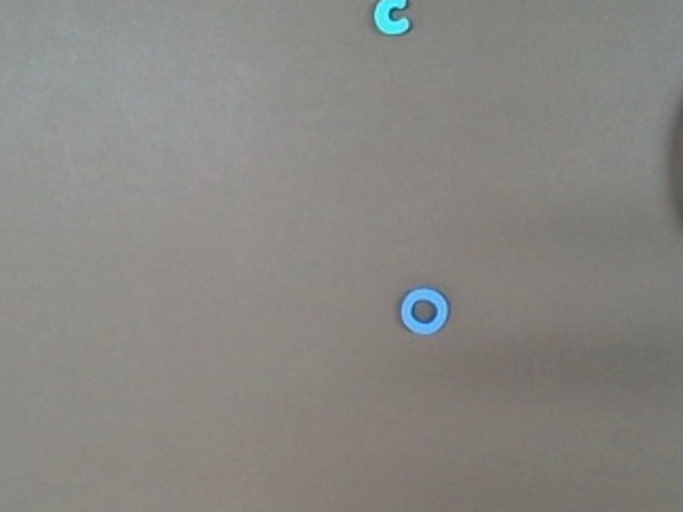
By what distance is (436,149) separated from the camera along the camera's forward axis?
573 millimetres

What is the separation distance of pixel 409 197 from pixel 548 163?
0.098m

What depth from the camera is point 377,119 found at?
57.1cm

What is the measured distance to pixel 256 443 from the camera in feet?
1.981

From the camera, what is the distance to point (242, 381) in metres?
0.598

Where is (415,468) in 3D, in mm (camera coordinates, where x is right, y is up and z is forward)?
(55, -159, 604)

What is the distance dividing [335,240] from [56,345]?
0.723 ft

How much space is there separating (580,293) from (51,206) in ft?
1.249

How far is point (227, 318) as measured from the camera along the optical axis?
592 millimetres

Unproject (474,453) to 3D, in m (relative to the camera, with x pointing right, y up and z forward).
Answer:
(0.099, -0.147, 0.602)

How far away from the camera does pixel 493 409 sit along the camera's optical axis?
1.958 ft

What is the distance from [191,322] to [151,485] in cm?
13.2

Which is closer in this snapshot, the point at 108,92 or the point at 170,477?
the point at 108,92

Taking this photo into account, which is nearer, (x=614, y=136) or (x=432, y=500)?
(x=614, y=136)

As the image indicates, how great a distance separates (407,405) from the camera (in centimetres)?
59.8

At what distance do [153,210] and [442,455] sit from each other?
277 mm

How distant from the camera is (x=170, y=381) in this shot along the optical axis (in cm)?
59.9

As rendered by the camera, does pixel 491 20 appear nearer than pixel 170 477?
Yes

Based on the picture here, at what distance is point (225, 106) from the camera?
0.572 metres

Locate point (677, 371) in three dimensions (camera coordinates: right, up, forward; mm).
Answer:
(242, -84, 590)

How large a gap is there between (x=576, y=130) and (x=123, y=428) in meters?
0.390
